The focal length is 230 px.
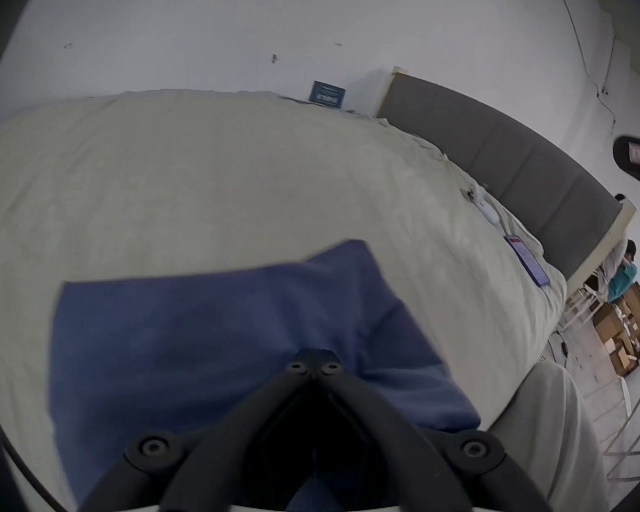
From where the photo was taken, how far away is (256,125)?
0.441 m

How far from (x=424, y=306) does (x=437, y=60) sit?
5.083ft

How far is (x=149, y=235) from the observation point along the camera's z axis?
176 mm

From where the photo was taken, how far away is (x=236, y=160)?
12.17 inches

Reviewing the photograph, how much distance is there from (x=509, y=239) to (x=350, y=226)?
1.603 feet

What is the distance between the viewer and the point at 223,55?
0.681m

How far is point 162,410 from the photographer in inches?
3.67

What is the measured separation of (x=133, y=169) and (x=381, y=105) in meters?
1.164

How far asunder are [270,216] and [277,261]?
0.063 m

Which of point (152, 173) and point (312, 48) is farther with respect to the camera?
point (312, 48)

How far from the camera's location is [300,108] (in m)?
0.707

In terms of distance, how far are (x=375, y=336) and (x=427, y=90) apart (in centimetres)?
105.9

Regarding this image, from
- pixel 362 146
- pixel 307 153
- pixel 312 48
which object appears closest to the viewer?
pixel 307 153

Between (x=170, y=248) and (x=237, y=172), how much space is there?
0.154m

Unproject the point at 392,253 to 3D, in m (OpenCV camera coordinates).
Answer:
(0.088, -0.003, 0.278)

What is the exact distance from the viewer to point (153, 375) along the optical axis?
4.08 inches

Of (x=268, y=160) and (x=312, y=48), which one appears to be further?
(x=312, y=48)

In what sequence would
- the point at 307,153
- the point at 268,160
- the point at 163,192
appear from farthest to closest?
the point at 307,153
the point at 268,160
the point at 163,192

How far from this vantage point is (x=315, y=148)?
0.429 m

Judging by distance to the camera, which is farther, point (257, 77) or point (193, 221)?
point (257, 77)

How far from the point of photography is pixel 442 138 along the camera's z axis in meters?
0.743

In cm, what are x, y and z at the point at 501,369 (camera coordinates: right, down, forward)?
(21.9, 13.8, 20.6)

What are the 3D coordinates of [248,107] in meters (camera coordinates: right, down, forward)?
(-0.198, -0.412, 0.548)
